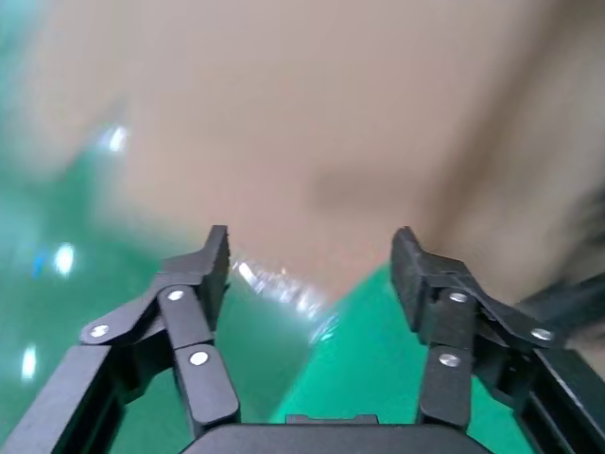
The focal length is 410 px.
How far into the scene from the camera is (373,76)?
1.043 feet

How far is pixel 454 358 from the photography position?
9.5cm

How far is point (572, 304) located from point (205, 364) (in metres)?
0.213

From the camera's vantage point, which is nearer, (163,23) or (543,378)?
(543,378)

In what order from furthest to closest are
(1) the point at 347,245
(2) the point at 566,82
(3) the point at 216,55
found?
(3) the point at 216,55 → (1) the point at 347,245 → (2) the point at 566,82

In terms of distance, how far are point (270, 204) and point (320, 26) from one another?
0.521 ft

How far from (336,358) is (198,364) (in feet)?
0.702

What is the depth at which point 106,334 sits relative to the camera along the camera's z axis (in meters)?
0.100

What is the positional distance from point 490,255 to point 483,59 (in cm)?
12.9

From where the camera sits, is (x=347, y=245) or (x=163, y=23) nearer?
(x=347, y=245)

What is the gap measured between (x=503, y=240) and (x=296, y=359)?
0.173m

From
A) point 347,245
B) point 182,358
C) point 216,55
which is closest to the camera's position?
point 182,358

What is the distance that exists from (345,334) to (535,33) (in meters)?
0.226

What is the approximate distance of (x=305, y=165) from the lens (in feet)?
1.118

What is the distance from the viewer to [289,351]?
32.5 cm

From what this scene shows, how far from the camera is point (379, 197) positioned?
300mm

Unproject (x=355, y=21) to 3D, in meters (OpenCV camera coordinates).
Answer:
(0.043, -0.166, 0.335)

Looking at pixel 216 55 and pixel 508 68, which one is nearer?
pixel 508 68

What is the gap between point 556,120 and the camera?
0.796 ft

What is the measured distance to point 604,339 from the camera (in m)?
0.214

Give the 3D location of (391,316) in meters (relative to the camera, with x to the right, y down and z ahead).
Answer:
(0.058, 0.059, 0.273)

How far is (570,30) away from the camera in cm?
24.7

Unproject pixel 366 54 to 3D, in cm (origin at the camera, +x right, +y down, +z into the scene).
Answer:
(4.9, -13.5, 32.5)
